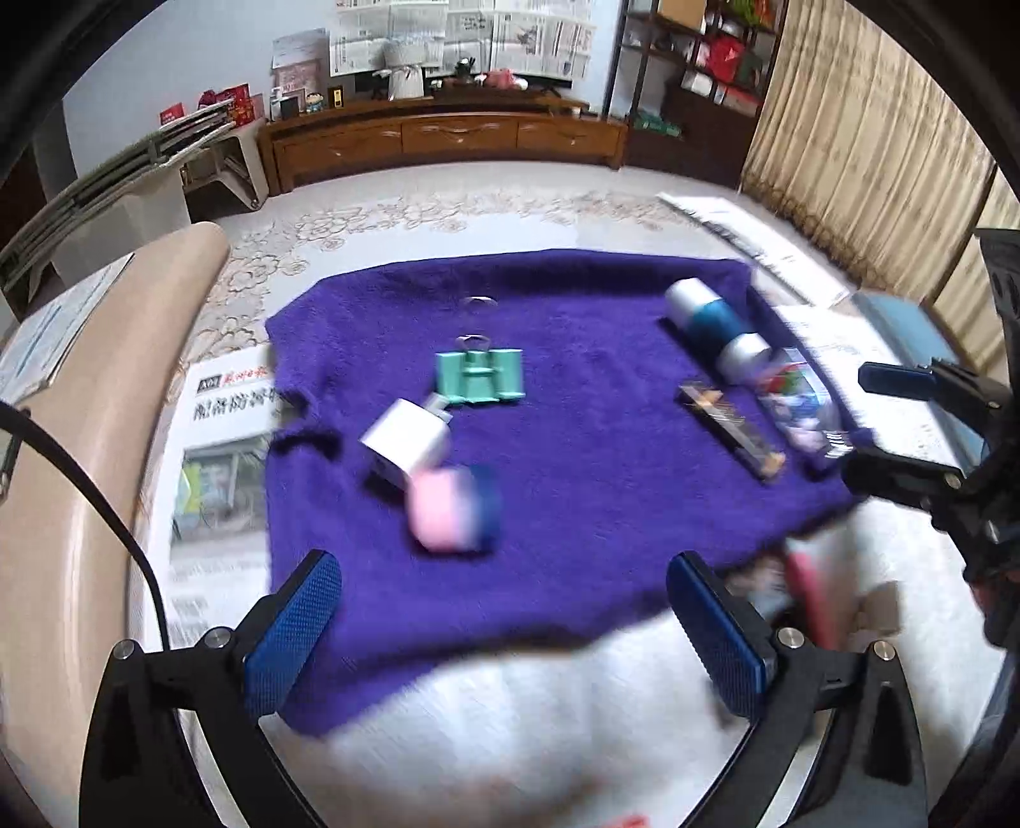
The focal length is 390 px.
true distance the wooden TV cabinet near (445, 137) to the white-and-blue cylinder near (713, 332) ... 187 cm
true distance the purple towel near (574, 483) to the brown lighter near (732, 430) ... 10 cm
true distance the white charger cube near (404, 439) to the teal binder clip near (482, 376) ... 6 cm
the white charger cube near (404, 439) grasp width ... 3 cm
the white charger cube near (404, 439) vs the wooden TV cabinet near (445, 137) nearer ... the white charger cube
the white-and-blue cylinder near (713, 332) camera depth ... 22 cm
